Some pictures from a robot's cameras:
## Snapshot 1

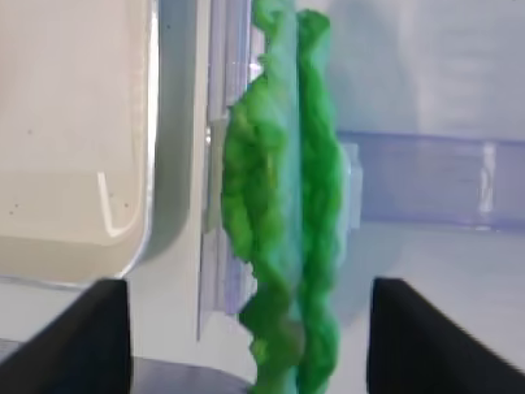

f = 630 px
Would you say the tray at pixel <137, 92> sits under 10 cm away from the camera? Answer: no
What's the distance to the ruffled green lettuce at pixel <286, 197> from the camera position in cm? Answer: 12
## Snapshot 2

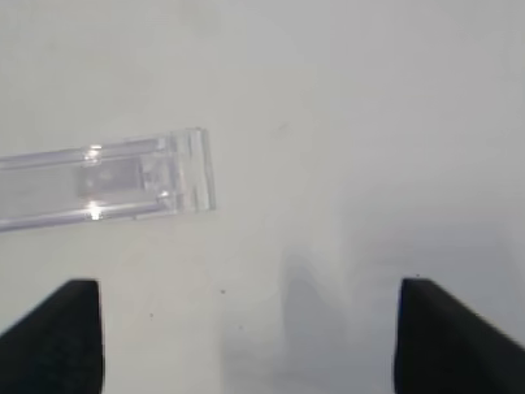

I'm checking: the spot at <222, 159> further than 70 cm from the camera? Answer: no
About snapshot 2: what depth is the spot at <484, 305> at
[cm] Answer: 29
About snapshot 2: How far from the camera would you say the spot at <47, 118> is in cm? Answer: 30
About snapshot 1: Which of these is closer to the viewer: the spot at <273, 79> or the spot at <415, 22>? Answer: spot at <273, 79>
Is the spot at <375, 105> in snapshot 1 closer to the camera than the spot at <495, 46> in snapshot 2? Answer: yes
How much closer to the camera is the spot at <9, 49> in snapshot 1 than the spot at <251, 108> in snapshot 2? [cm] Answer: 5
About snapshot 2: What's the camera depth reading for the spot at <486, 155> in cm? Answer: 30
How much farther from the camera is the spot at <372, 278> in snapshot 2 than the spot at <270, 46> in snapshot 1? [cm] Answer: 16
